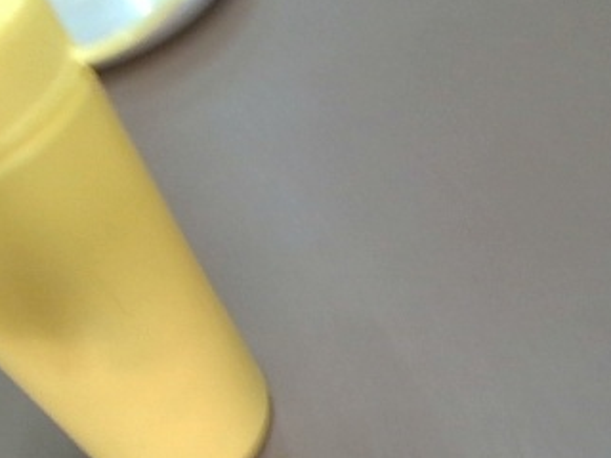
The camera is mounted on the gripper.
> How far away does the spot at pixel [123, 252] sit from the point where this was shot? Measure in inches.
About 7.0 in.
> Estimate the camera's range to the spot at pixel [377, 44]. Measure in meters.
About 0.403 m.
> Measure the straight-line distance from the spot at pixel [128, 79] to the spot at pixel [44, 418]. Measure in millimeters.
About 232 mm.
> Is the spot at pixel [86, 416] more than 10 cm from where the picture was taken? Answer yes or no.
Yes.
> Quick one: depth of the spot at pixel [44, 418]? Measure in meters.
About 0.285 m.
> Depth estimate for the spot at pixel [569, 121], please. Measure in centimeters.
About 31.9 cm.
